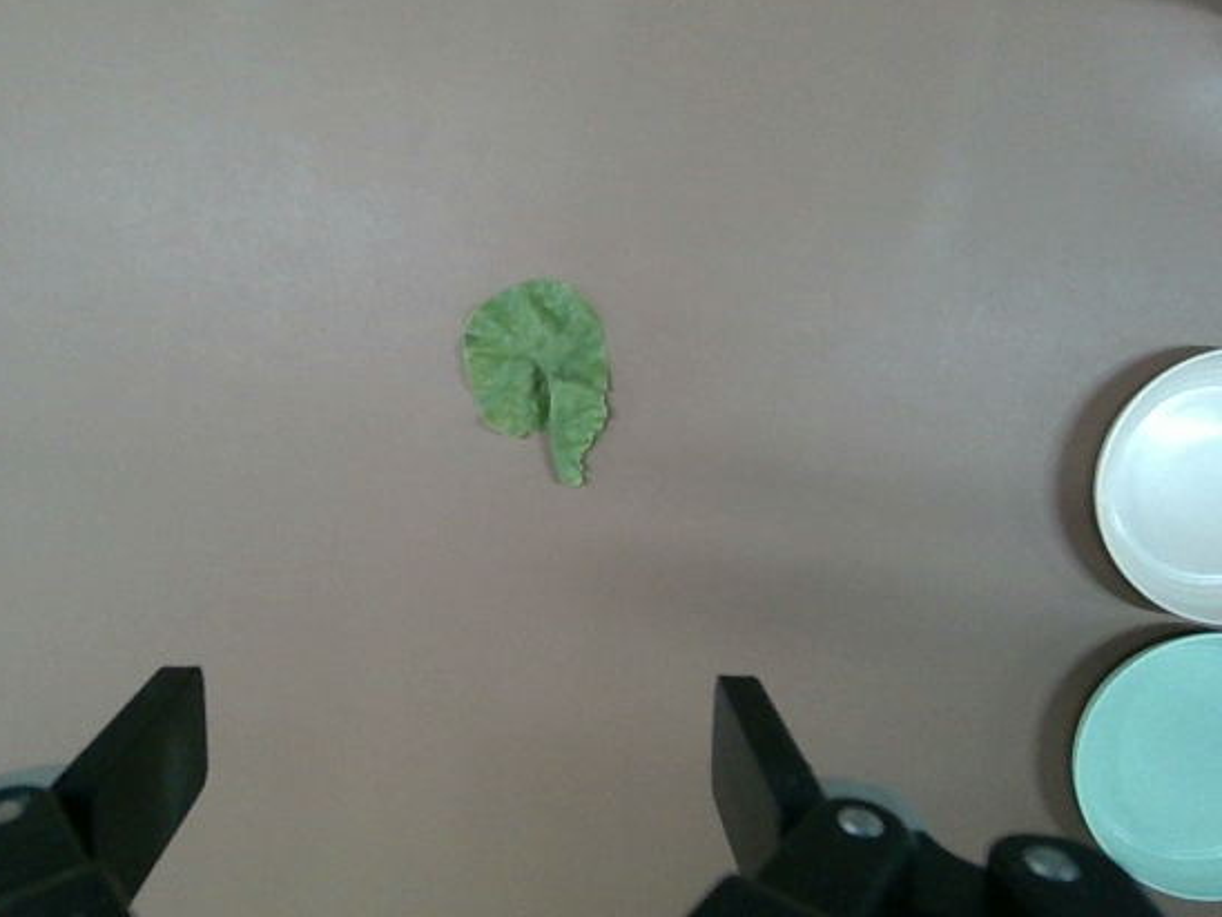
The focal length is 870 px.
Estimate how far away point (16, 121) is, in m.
0.625
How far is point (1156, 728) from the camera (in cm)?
63.5
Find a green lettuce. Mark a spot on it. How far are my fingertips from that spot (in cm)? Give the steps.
Where the fingertips would meet: pixel (461, 718), depth ≈ 16.4 cm
Green lettuce: pixel (536, 349), depth ≈ 63.0 cm
Forward = object depth - fingertip depth = 63.0 - 16.4 = 46.6 cm
Right of the fingertips ≈ 2.5 cm
Down from the fingertips ≈ -9.3 cm
Straight-line distance = √(forward² + right² + down²) = √(46.6² + 2.5² + (-9.3)²) = 47.6 cm
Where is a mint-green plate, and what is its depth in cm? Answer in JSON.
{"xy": [1149, 732], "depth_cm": 63.5}
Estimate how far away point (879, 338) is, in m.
0.628
